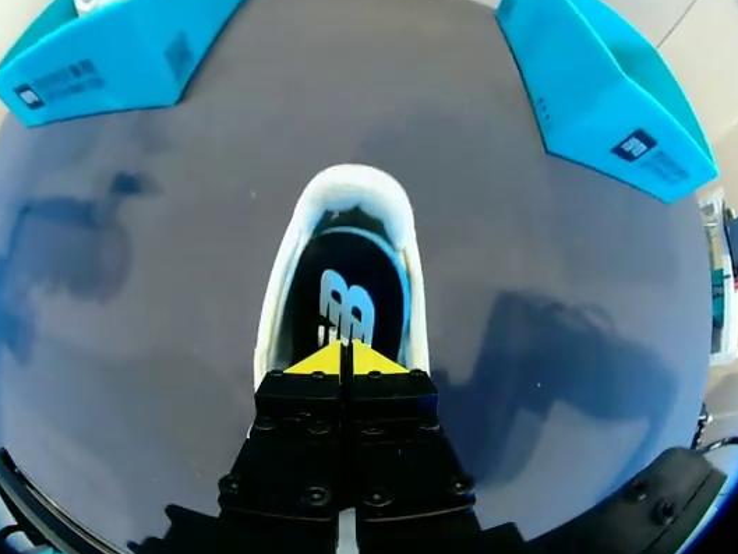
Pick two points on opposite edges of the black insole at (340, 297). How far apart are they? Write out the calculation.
Actual size: about 5.3 cm
Edges: (288, 297), (405, 297)
Size in the image = 405 - 288 = 117 px
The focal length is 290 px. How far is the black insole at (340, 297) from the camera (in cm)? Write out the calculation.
Depth = focal length * actual size / size in the image = 290 * 5.3 / 117 = 13.1 cm
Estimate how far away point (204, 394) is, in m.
0.181
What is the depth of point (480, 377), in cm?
19.9
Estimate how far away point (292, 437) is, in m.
0.062
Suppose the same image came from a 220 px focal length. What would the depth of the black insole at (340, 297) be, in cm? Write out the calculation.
Depth = focal length * actual size / size in the image = 220 * 5.3 / 117 = 10.0 cm
